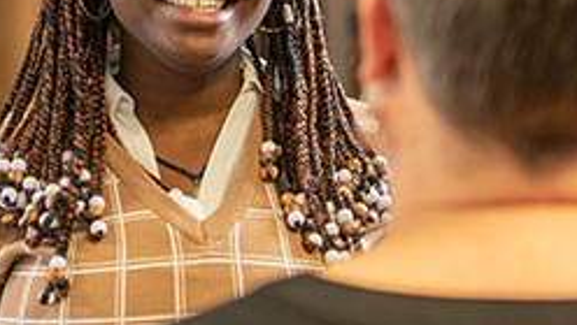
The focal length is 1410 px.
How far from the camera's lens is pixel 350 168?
144 cm

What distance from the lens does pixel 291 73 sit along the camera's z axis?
145cm

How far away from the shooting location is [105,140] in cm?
138

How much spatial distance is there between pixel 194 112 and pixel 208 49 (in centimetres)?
9

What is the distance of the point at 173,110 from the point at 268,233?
17 centimetres

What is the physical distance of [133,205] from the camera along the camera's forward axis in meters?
1.33

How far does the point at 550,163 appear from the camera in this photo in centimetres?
57

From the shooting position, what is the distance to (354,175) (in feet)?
4.72

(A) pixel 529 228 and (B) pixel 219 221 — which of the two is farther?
(B) pixel 219 221

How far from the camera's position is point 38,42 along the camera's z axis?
4.92 feet

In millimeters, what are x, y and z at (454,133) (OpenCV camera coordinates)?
(67, -12, 566)

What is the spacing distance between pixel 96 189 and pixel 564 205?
83 cm

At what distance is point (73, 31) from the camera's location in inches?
57.3

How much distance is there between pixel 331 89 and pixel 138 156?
23 centimetres

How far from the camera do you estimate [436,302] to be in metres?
0.53

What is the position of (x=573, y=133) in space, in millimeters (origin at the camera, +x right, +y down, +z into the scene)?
(113, -12, 563)

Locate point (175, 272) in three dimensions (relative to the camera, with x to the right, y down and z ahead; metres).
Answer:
(-0.10, 0.10, 1.29)

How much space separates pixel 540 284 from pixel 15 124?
0.97 m

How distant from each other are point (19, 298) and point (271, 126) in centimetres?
31

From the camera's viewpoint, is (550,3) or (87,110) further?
(87,110)

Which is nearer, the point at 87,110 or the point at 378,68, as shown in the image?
the point at 378,68
